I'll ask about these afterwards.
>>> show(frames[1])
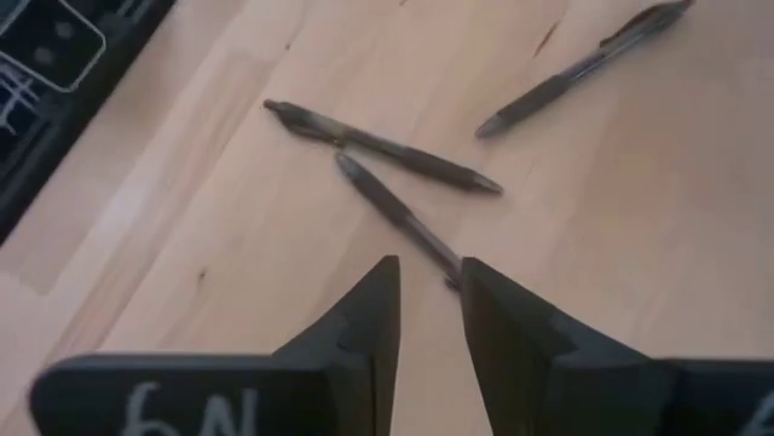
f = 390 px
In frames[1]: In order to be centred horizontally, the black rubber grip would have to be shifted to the left.
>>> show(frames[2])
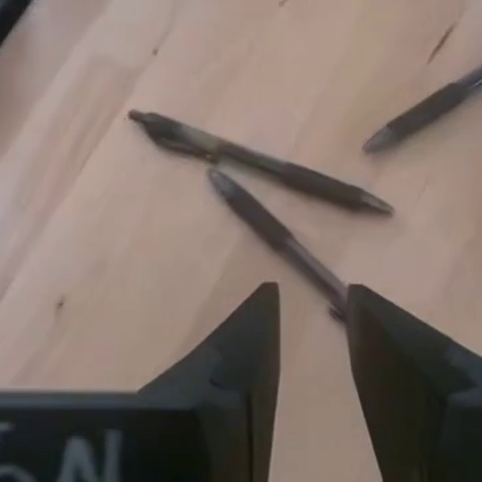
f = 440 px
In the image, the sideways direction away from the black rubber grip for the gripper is left.
